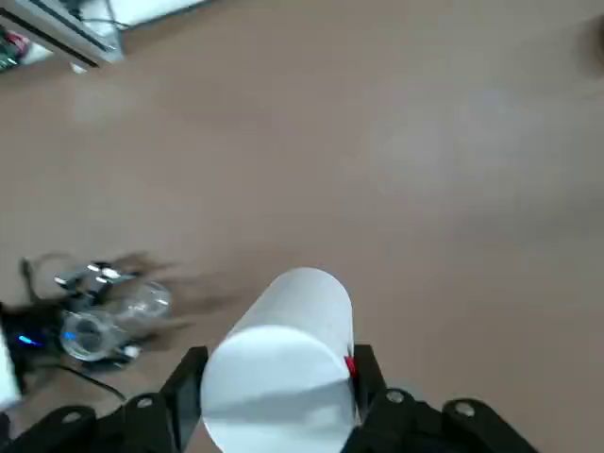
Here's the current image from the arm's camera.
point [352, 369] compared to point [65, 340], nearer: Point [352, 369]
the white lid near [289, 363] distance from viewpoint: 12.5cm
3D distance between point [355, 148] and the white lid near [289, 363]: 42.4cm
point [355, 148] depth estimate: 51.1cm
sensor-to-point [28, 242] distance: 55.1cm
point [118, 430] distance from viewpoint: 9.4cm
